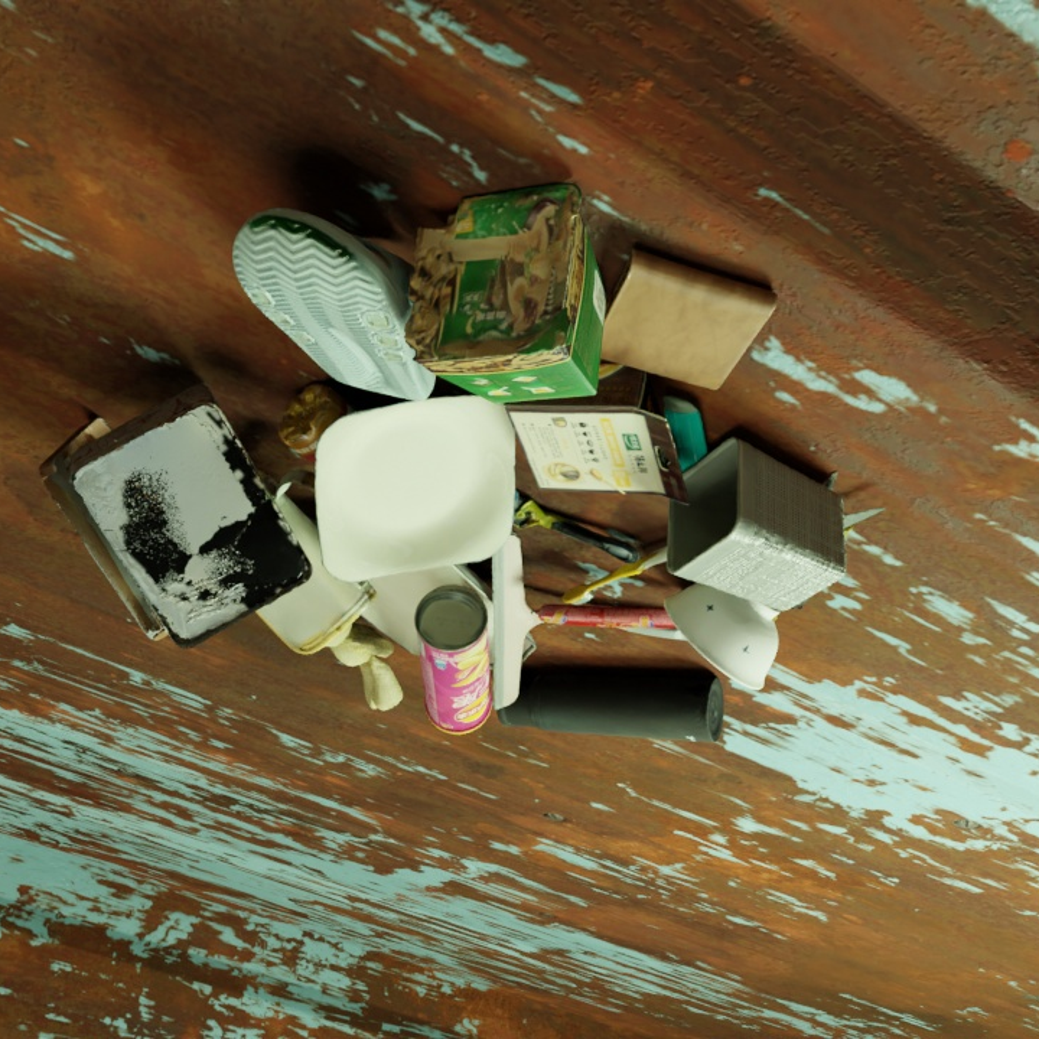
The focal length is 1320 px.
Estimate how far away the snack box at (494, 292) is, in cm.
85.9
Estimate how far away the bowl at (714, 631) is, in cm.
119.3
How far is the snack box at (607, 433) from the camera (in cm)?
100.2
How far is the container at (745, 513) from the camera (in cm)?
102.8
